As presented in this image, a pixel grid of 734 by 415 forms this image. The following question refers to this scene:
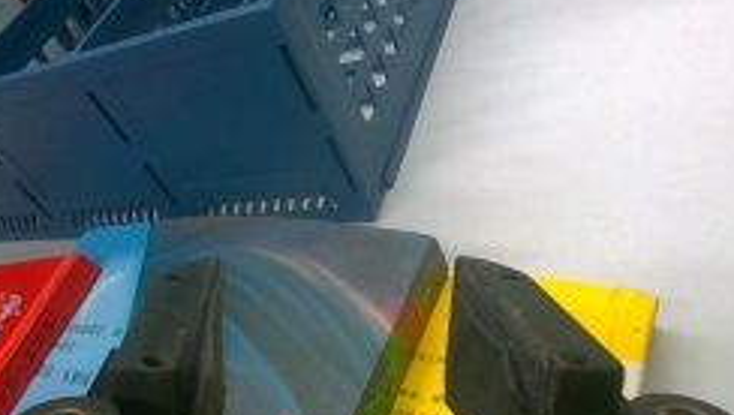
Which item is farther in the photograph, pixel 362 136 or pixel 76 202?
pixel 76 202

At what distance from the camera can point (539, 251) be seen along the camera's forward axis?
0.686ft

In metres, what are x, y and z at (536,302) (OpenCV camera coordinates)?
(0.021, 0.012, 0.086)

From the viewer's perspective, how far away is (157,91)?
0.718 feet

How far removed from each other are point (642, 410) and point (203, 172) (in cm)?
20.1

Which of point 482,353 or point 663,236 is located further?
point 663,236

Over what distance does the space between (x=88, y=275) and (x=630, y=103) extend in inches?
7.96

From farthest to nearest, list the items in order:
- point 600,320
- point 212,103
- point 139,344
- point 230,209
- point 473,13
1. point 473,13
2. point 230,209
3. point 212,103
4. point 600,320
5. point 139,344

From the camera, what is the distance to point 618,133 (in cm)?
23.4

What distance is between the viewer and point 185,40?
20.0 centimetres

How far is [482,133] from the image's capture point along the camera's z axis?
0.258 meters

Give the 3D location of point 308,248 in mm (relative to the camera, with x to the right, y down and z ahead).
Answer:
(-17, 12, 190)

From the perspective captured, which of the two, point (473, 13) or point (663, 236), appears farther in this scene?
point (473, 13)

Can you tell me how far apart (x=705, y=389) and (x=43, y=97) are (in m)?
0.231

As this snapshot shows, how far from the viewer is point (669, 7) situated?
0.273 metres

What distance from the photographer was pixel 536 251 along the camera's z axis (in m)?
0.210

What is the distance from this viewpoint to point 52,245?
0.316 metres

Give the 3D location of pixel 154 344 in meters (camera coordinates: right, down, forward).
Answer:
(-0.024, 0.016, 0.072)

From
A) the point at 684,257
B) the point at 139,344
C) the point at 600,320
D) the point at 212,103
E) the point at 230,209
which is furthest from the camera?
the point at 230,209

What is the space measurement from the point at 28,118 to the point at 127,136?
45mm

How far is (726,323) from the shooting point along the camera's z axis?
174 mm

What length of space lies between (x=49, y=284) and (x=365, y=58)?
142 millimetres

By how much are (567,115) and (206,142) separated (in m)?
0.130
